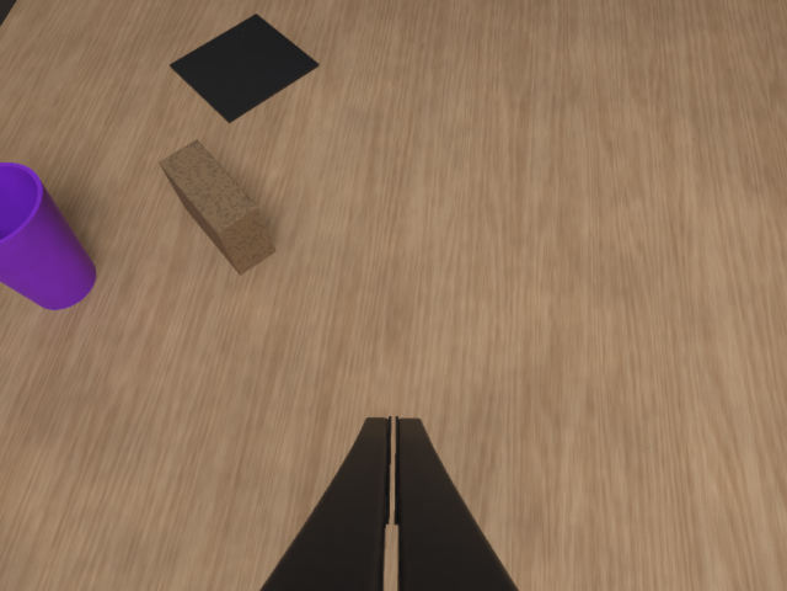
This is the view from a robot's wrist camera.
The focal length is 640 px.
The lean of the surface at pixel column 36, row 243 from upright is 6 deg.
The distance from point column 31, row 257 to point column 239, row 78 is 25 centimeters.
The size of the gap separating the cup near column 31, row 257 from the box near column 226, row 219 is 7 centimeters.
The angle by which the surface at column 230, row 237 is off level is 90 deg.
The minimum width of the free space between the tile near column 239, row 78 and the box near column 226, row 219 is 7 centimeters.
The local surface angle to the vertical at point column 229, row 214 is 89 deg.
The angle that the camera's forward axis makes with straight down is 29 deg.
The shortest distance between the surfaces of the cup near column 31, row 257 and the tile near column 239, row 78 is 16 centimeters.
